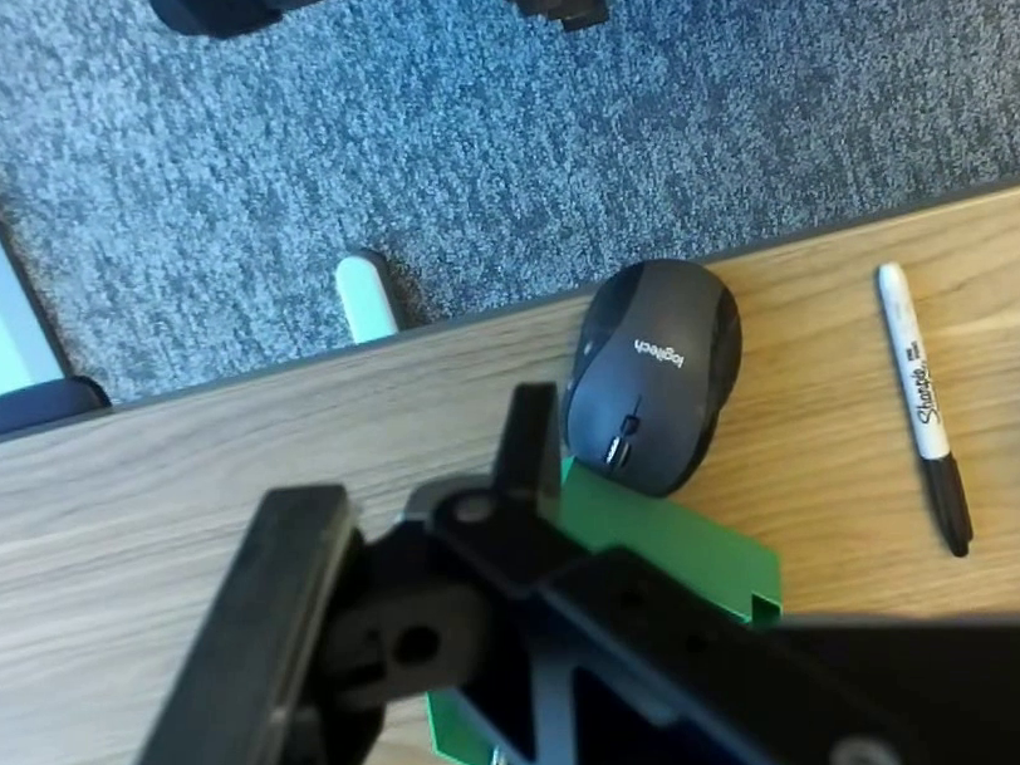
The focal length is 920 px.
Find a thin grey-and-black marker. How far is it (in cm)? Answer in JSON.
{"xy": [923, 407], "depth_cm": 38.5}
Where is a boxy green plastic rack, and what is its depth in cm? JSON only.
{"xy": [665, 526], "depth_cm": 39.9}
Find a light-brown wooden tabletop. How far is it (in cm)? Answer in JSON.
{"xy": [96, 545], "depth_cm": 46.9}
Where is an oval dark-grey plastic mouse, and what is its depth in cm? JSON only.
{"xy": [652, 369], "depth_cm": 36.8}
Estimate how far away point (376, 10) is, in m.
1.126
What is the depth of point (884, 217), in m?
0.388
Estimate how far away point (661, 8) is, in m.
1.087
